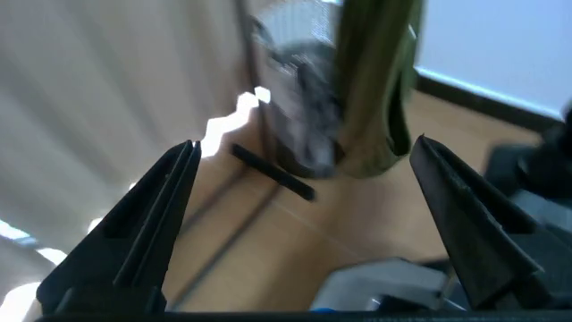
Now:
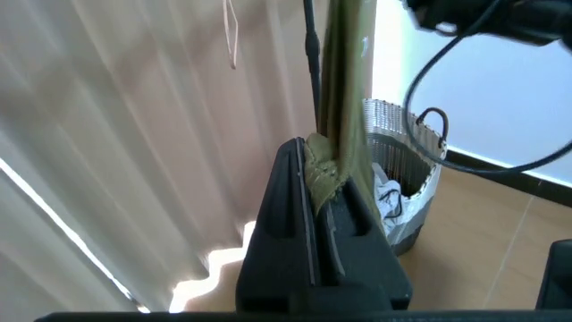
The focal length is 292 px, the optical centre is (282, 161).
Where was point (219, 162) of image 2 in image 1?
[123, 72]
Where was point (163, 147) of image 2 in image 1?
[26, 44]
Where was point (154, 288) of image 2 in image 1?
[61, 227]
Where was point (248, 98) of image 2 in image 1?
out of view
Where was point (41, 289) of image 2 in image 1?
out of view
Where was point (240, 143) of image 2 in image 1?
[150, 48]
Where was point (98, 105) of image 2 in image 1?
out of view
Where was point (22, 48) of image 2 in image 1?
out of view
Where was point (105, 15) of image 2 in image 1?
out of view
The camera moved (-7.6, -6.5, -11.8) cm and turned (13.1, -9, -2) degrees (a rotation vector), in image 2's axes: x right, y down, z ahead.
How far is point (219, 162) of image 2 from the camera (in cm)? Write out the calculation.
Same point in image 1: (123, 72)
Lens distortion: small
Without the rotation = (123, 72) rotated by (-13.1, 9, 2) degrees = (185, 141)
Parallax in x = 185 - 219 = -34 px
Pixels from centre = 185 - 282 = -97 px
Depth = (focal length * move right - pixels from centre * move ahead) / parallax = (292 * (-7.6) - (-97) * (-11.8)) / (-34) = (-2219.2 - 1144.6) / (-34) = -3363.8 / (-34) = 98.9 cm
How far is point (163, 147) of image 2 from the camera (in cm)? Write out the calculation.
Same point in image 1: (26, 44)
Lens distortion: small
Without the rotation = (26, 44) rotated by (-13.1, 9, 2) degrees = (112, 118)
Parallax in x = 112 - 163 = -51 px
Pixels from centre = 112 - 282 = -170 px
Depth = (focal length * move right - pixels from centre * move ahead) / parallax = (292 * (-7.6) - (-170) * (-11.8)) / (-51) = (-2219.2 - 2006) / (-51) = -4225.2 / (-51) = 82.8 cm
